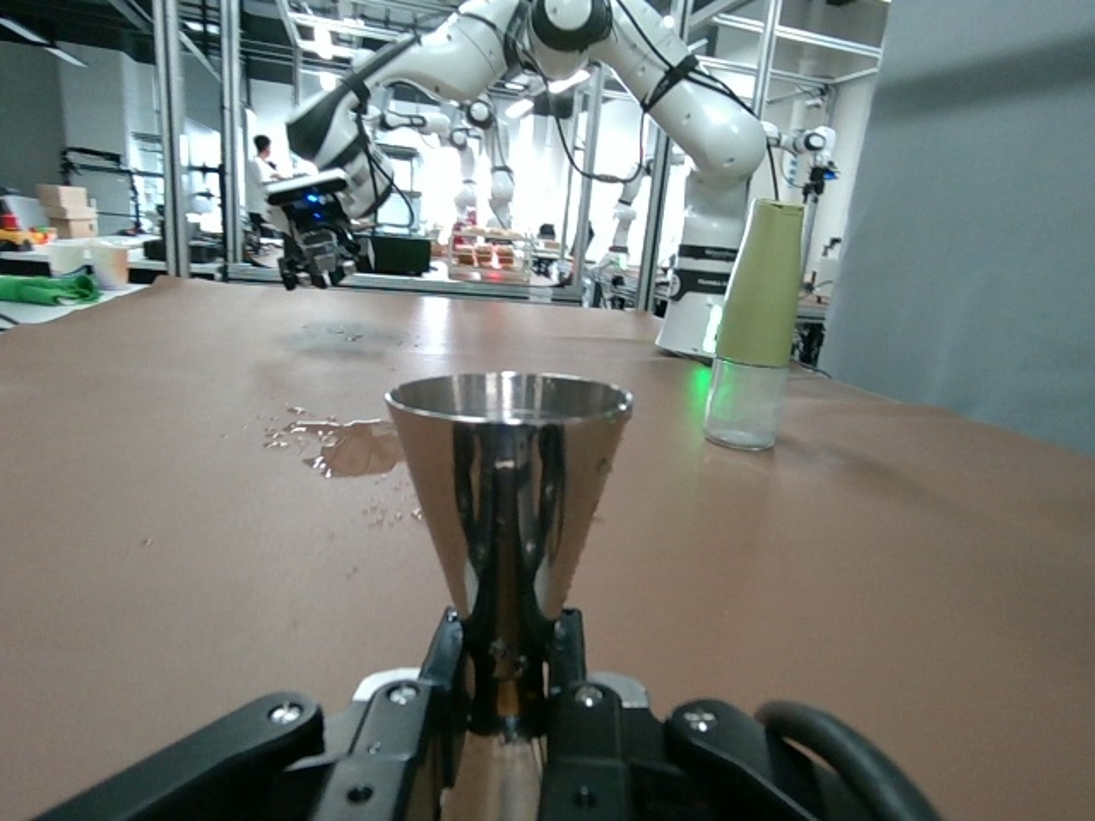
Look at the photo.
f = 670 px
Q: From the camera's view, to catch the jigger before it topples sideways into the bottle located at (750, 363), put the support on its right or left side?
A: Right
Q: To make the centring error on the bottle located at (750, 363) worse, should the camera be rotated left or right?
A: Left
